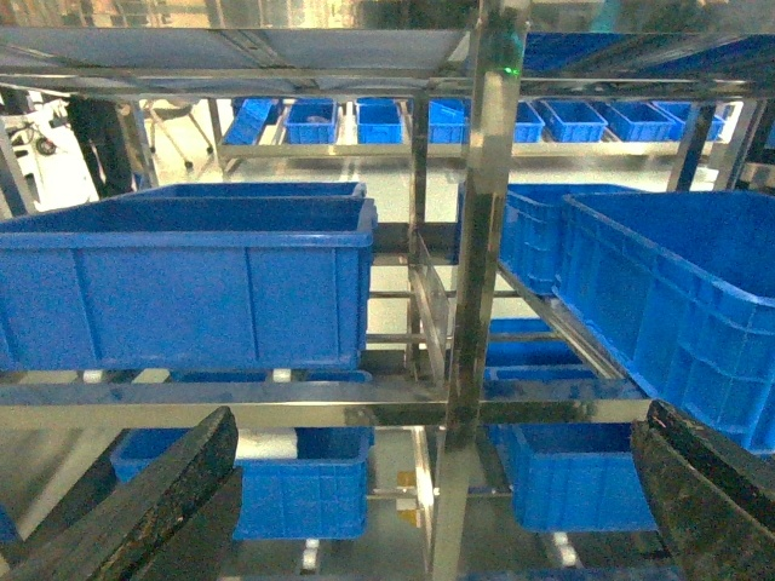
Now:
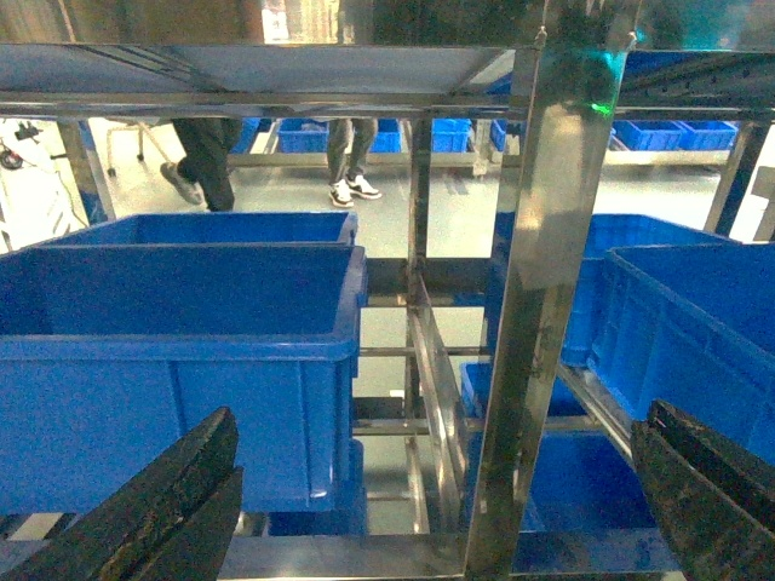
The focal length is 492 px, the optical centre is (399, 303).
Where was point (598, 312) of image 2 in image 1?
[558, 246]
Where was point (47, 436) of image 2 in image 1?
[155, 307]
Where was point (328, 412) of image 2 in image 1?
[353, 289]
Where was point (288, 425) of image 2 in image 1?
[325, 298]
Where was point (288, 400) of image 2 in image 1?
[326, 278]
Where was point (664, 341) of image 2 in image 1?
[598, 254]
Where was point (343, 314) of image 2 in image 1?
[362, 224]
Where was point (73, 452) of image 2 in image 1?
[172, 320]
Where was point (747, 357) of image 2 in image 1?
[642, 248]
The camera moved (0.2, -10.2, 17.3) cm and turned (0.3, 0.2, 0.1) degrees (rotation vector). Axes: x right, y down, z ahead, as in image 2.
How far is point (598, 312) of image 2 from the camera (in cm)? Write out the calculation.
In image 1: (558, 246)
Lens distortion: small
With the camera's turn undone = (558, 246) rotated by (-0.3, -0.2, -0.1) degrees = (556, 248)
Shift in y = 248 - 312 = -64 px
Pixels from centre = 248 - 303 = -55 px
Depth = (focal length · move down - pixels from centre · move ahead) / shift = (492 · (-10.2) - (-55) · 17.3) / (-64) = (-5018.4 - (-951.5)) / (-64) = -4066.9 / (-64) = 63.5 cm
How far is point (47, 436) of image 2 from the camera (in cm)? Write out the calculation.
In image 1: (155, 307)
Lens distortion: small
With the camera's turn undone = (155, 307) rotated by (-0.3, -0.2, -0.1) degrees = (153, 310)
Shift in y = 310 - 436 = -126 px
Pixels from centre = 310 - 303 = 7 px
Depth = (focal length · move down - pixels from centre · move ahead) / shift = (492 · (-10.2) - 7 · 17.3) / (-126) = (-5018.4 - 121.1) / (-126) = -5139.5 / (-126) = 40.8 cm
